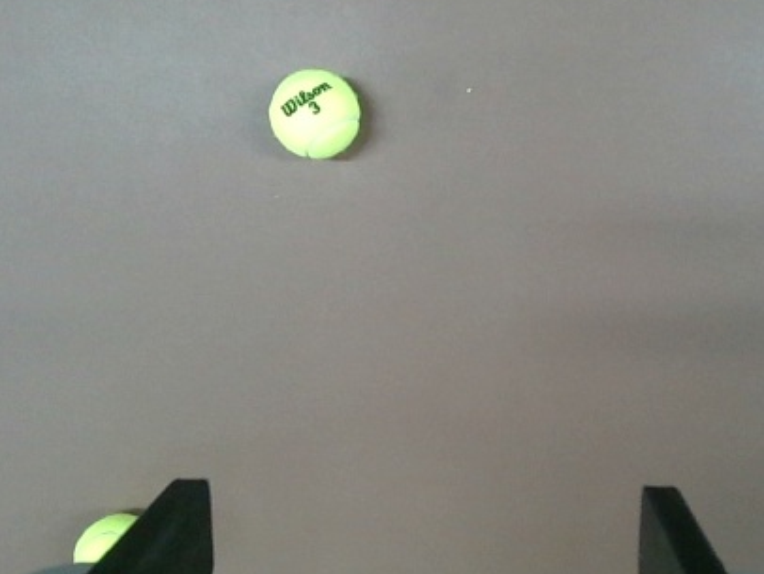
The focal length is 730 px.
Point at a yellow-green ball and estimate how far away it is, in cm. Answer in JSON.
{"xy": [313, 106], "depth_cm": 54.7}
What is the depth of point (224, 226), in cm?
61.7
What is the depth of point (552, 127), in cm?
60.5
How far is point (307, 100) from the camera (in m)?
0.546
